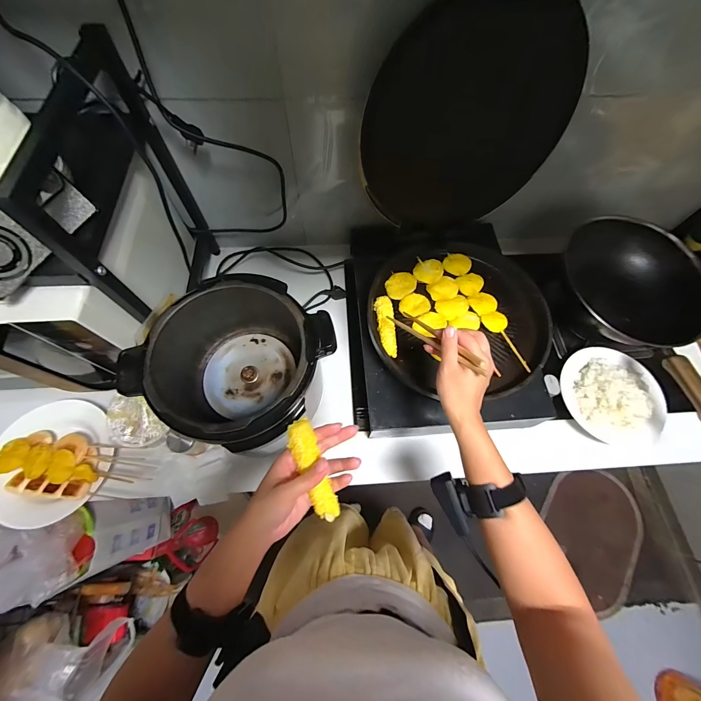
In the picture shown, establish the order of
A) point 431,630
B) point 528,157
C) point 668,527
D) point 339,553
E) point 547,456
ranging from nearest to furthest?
point 431,630
point 339,553
point 528,157
point 547,456
point 668,527

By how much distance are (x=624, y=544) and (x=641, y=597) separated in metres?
0.196

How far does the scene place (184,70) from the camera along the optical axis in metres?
0.446

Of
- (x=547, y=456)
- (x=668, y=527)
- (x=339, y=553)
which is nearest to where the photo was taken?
(x=339, y=553)

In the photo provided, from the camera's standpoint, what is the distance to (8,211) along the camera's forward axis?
29.8 centimetres

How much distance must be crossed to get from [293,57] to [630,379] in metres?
0.860

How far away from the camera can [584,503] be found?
3.917 feet

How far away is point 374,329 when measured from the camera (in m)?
0.563

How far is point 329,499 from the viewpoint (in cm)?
34.5

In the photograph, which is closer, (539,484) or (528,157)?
(528,157)

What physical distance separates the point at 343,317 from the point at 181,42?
51.8 cm

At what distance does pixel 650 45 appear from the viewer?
54.9 cm

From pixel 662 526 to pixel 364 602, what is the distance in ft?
5.061

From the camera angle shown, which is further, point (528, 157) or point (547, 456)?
point (547, 456)

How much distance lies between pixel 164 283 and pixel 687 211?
128.7 cm

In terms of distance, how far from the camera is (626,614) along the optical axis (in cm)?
118.8

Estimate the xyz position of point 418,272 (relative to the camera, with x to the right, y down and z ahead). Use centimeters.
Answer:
(13.8, -15.8, 62.1)

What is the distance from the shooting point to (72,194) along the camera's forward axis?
388 mm

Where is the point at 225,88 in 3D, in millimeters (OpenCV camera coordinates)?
(-198, -416, 483)

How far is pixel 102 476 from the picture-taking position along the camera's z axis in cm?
56.6

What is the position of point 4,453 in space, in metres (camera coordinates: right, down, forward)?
(-0.640, 0.191, 0.563)

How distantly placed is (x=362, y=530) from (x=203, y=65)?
879 mm

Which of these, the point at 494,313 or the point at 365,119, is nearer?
the point at 365,119
